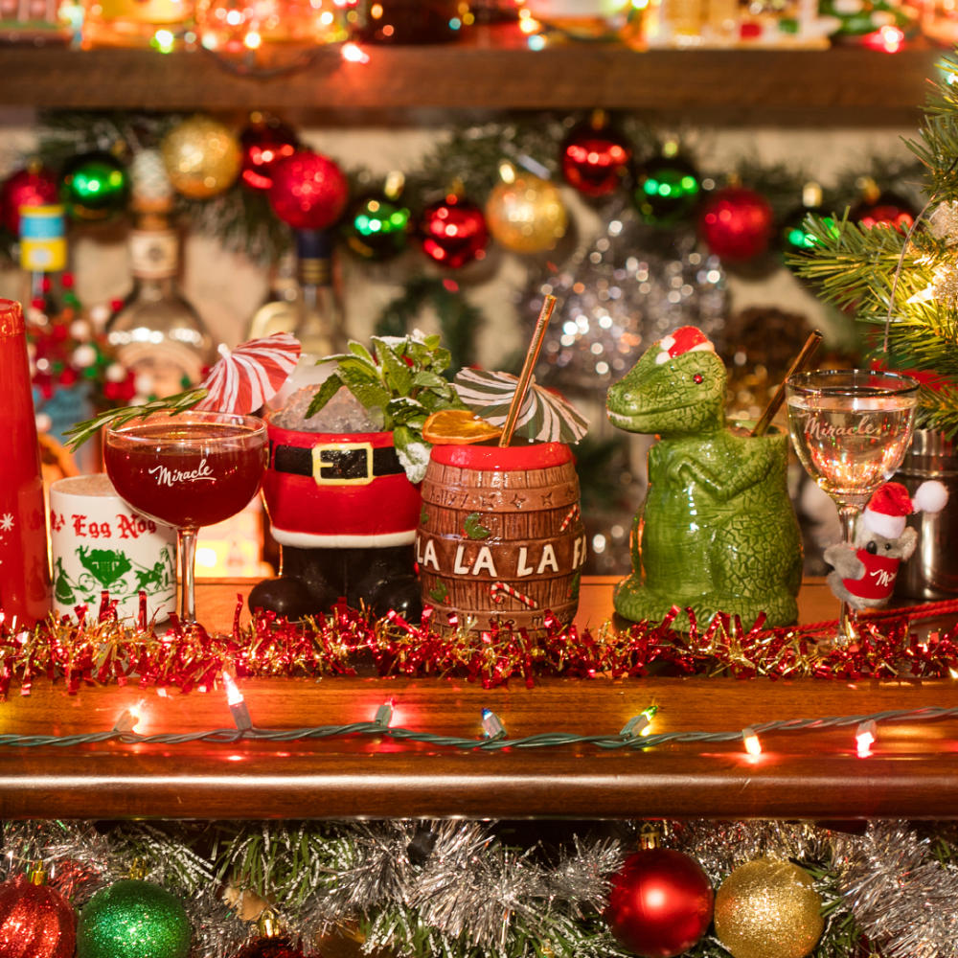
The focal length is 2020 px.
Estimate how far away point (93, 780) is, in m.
1.048
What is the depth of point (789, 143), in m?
2.170
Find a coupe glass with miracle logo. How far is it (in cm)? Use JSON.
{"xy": [851, 440], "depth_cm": 115.2}
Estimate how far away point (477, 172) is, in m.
2.080
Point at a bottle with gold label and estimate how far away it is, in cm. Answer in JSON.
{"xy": [158, 311], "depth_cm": 202.2}
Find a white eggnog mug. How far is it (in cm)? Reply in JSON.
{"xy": [107, 552], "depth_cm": 121.0}
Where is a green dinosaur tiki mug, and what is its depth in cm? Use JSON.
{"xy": [704, 496], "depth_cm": 123.2}
